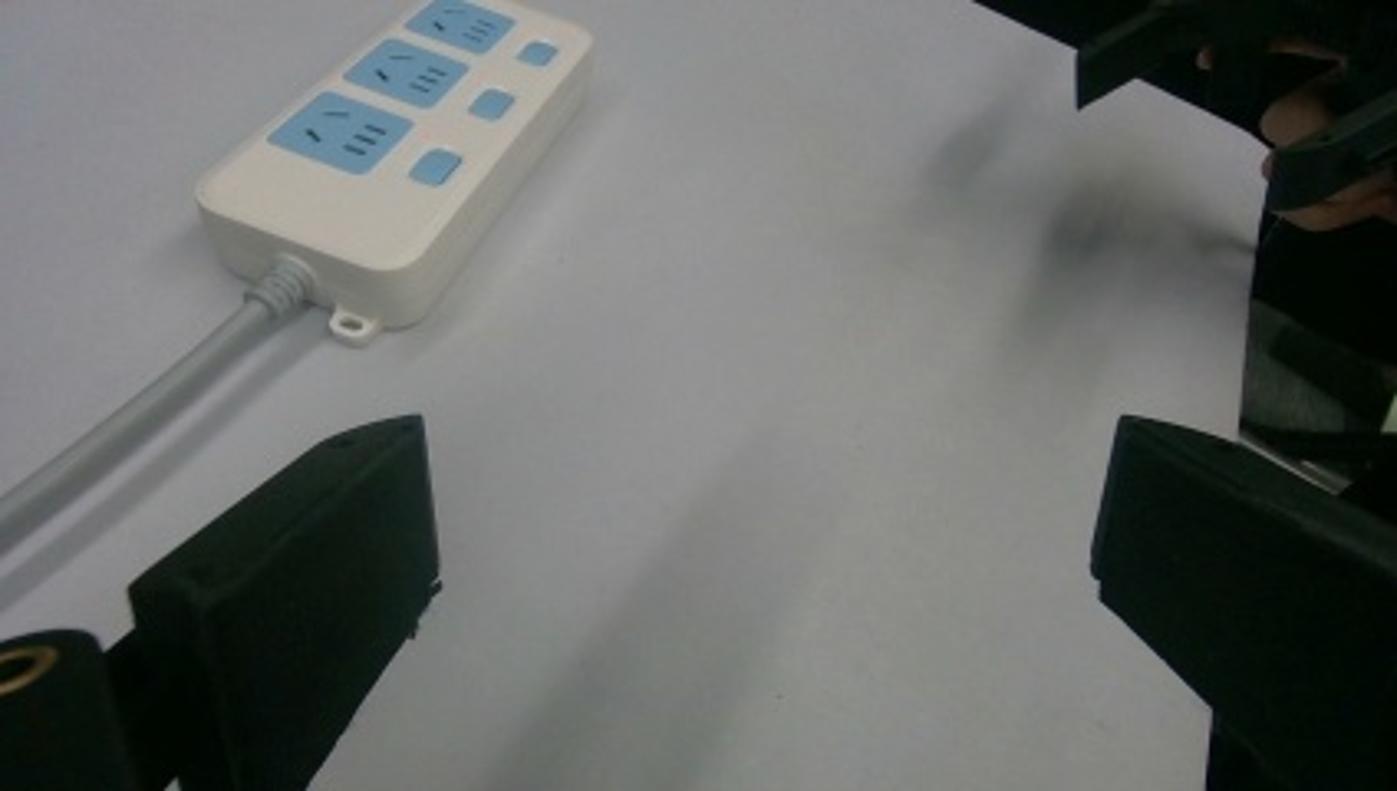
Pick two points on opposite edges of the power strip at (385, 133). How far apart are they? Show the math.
True span ≈ 7.3 cm
Edges: (320, 86), (495, 214)
Apparent span = √((495 − 320)² + (214 − 86)²) = 217 px
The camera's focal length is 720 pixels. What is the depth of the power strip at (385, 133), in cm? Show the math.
Distance = focal length × true span ÷ apparent span = 720 × 7.3 ÷ 217 = 24.2 cm
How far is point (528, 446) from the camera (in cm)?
21.9
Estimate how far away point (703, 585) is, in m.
0.206
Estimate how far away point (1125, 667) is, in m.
0.220
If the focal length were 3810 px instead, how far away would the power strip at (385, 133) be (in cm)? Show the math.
Distance = focal length × true span ÷ apparent span = 3810 × 7.3 ÷ 217 = 128.2 cm
